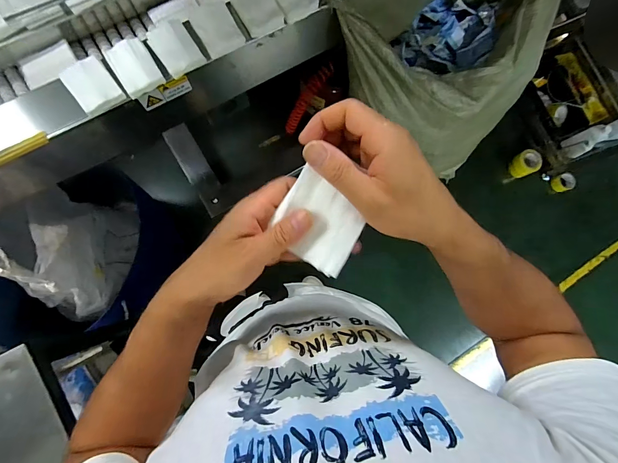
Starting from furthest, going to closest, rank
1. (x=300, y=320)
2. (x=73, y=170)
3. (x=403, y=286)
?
1. (x=403, y=286)
2. (x=73, y=170)
3. (x=300, y=320)

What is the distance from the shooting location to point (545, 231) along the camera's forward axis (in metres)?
1.617

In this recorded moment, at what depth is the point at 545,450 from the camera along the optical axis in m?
0.215

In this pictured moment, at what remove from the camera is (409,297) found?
4.462ft

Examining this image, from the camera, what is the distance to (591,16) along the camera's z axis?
4.912ft

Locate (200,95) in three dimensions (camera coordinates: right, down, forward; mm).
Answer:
(-479, -600, 1416)

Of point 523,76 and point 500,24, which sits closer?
point 500,24

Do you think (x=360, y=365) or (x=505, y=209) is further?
(x=505, y=209)

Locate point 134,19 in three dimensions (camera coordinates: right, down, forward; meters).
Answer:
(-0.375, -0.456, 0.693)

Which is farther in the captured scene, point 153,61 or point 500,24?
point 500,24

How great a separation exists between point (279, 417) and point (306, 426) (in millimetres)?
22

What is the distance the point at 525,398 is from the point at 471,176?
161.5cm

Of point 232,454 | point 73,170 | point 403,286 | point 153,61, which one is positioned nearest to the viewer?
point 232,454

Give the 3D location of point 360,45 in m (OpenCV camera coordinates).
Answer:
(0.120, -0.434, 0.751)

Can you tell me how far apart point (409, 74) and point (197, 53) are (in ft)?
1.751

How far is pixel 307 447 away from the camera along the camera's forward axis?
20.9 cm

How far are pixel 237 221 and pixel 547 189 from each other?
5.980 feet

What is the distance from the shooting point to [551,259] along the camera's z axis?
159.0cm

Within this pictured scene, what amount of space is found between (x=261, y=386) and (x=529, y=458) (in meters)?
0.192

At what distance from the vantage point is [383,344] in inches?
12.39

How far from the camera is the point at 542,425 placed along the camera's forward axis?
23.7 cm

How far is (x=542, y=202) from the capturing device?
5.292 feet

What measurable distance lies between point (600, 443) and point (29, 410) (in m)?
0.756
